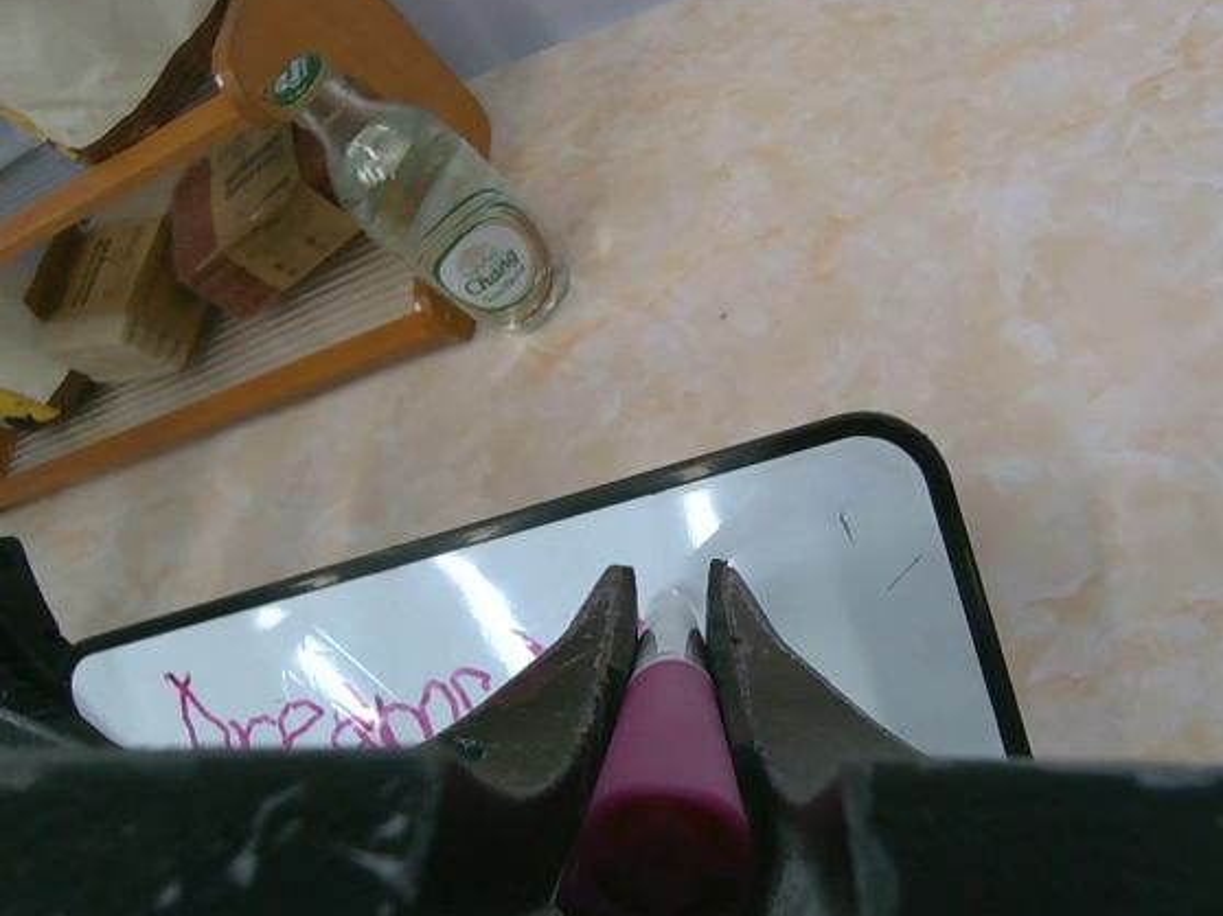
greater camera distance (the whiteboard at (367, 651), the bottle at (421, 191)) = The bottle
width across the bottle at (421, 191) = 6.3 centimeters
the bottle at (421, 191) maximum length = 16.6 centimeters
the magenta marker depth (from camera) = 7.1 centimeters
